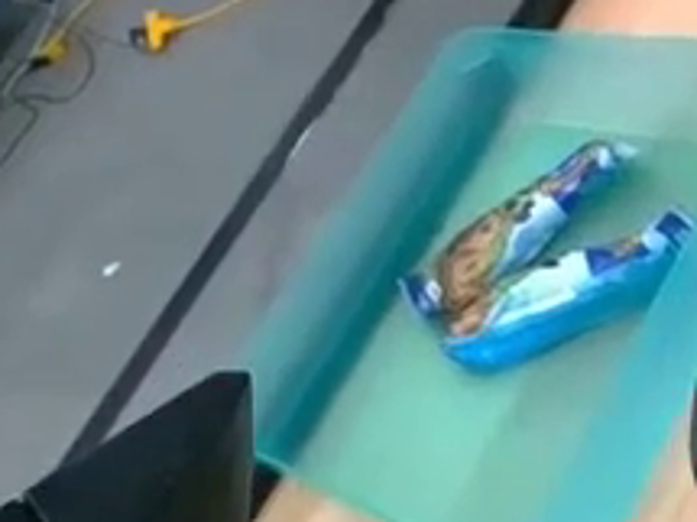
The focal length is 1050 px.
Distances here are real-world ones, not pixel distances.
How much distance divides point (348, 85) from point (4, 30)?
1.733 m

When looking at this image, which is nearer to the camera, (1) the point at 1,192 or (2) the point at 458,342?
(2) the point at 458,342

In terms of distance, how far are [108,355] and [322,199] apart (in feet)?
1.849

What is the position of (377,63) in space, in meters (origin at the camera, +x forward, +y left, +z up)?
(2.336, -0.065, 0.442)

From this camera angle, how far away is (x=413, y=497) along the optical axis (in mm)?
487

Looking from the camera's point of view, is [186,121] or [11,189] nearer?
[186,121]

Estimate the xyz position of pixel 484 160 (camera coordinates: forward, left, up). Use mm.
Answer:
(592, -77, 57)

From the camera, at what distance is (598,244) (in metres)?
0.517

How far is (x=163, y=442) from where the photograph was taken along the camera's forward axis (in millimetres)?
85

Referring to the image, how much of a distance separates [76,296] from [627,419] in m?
2.140

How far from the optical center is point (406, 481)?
494 millimetres

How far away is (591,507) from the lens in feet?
1.314

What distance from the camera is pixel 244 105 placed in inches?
99.86

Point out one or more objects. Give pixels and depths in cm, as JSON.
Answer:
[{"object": "blue bars", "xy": [546, 254], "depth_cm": 52.9}]

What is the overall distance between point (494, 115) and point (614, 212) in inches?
4.11

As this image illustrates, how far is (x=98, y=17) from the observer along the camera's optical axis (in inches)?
129.52

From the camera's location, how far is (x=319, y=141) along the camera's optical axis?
2.278 meters
